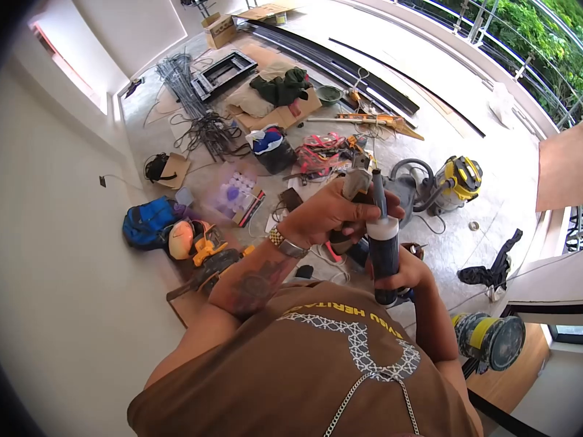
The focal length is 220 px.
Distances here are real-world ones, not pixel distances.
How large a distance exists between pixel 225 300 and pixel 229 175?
1.19 meters

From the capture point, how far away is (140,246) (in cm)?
127.1

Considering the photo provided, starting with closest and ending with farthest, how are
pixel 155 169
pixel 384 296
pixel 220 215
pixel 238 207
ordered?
pixel 384 296 → pixel 238 207 → pixel 220 215 → pixel 155 169

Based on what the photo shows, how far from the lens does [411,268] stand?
1.087 feet

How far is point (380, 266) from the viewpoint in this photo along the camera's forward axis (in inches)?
13.05

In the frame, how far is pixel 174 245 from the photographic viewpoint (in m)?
1.40

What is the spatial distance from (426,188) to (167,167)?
7.136ft

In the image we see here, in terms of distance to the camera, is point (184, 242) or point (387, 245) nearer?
point (387, 245)

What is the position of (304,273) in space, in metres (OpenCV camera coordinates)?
(0.084, 0.365, 1.441)

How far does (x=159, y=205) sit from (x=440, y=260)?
2.20 metres

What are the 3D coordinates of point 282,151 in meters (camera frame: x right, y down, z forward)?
(-0.073, -0.485, 1.585)

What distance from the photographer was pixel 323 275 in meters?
1.43

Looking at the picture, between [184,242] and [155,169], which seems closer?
[184,242]

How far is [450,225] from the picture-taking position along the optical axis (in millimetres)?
1396

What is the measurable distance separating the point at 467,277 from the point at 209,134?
2.45 m

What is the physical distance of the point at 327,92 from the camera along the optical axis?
1.73 m

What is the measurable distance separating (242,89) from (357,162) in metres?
1.56

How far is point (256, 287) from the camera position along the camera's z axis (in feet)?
1.15

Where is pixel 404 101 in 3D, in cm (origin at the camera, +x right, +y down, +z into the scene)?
(105.1, -112.2, 171.1)

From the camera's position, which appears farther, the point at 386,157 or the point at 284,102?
the point at 386,157

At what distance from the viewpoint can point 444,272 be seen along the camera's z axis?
1.32 meters

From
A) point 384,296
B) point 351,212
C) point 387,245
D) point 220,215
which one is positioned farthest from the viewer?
point 220,215

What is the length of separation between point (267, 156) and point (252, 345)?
1.48m
